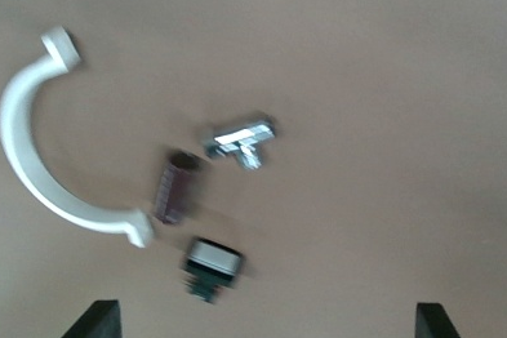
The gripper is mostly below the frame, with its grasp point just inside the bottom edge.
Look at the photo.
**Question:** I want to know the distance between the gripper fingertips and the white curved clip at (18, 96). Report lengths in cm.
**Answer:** That's about 35.3 cm.

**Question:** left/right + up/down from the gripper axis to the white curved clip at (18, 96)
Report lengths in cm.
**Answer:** It's 22.6 cm to the left and 7.7 cm up.

